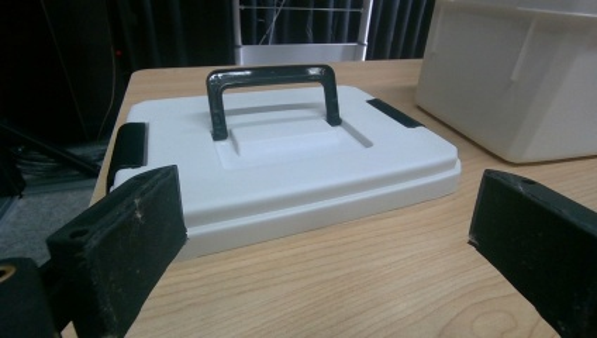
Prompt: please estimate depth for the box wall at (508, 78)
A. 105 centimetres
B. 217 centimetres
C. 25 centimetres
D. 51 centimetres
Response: C

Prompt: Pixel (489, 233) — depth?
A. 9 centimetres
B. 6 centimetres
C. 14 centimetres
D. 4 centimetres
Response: A

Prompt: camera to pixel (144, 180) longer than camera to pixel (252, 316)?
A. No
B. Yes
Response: A

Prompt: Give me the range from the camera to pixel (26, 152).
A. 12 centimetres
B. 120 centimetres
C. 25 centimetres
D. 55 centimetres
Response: B

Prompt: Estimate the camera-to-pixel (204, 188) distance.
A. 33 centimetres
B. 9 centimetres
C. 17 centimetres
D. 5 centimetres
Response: C

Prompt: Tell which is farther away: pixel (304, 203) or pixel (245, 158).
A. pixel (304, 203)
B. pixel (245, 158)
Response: B

